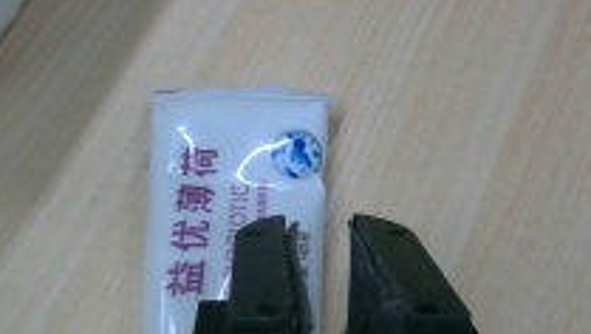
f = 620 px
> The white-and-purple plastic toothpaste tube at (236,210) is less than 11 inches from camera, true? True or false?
true
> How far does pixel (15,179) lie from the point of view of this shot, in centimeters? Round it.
15 centimeters
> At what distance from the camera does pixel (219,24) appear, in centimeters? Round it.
17 centimeters
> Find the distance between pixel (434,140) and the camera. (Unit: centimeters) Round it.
16 centimeters
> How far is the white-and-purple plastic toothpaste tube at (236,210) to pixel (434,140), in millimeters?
54 millimeters
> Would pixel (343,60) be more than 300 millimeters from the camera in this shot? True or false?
false
